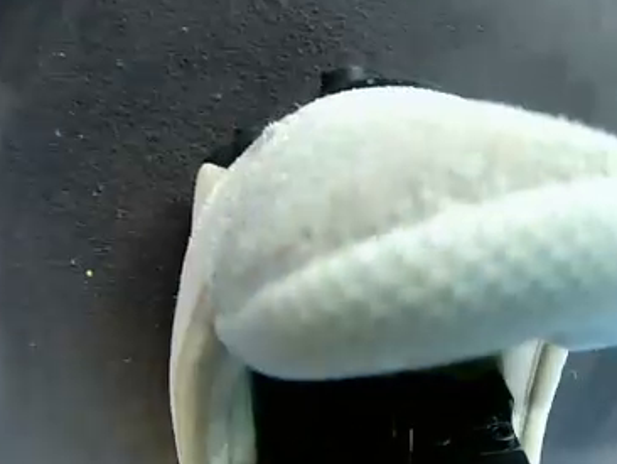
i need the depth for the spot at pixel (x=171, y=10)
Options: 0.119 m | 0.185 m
0.119 m

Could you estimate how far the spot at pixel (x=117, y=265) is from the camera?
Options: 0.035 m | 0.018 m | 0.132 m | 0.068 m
0.132 m

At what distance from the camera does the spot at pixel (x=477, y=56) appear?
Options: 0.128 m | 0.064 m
0.128 m

